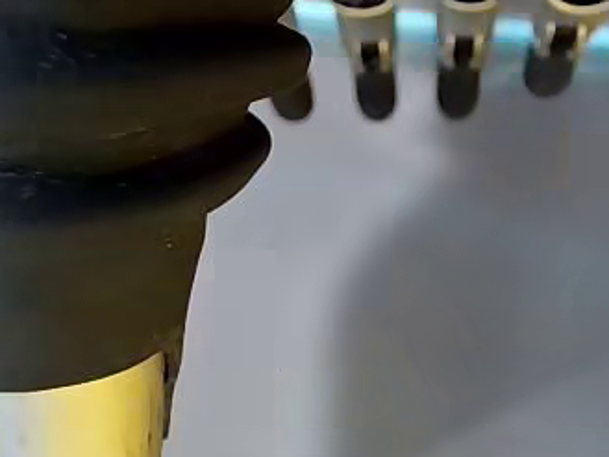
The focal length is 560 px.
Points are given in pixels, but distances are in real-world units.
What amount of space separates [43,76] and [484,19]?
0.453ft

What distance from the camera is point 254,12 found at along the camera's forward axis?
61 millimetres

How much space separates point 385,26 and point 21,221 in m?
0.113

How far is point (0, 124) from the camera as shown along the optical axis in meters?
0.054

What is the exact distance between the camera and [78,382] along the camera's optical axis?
81 millimetres

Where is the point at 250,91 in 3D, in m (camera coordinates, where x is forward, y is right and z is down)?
(0.068, -0.006, -0.016)

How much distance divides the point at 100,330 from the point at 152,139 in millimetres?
26

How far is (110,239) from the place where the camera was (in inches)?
2.55

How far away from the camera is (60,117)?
2.14 inches

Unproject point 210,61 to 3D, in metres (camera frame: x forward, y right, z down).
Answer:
(0.061, -0.010, -0.018)

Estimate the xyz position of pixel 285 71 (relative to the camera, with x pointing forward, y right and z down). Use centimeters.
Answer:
(7.0, -0.2, -2.0)

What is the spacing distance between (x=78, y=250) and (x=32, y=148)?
12 millimetres

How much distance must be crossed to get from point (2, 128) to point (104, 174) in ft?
0.036

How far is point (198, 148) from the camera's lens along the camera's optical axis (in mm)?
69

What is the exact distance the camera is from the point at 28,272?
0.063 metres

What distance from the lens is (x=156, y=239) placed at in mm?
69

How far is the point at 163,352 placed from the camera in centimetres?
8.8
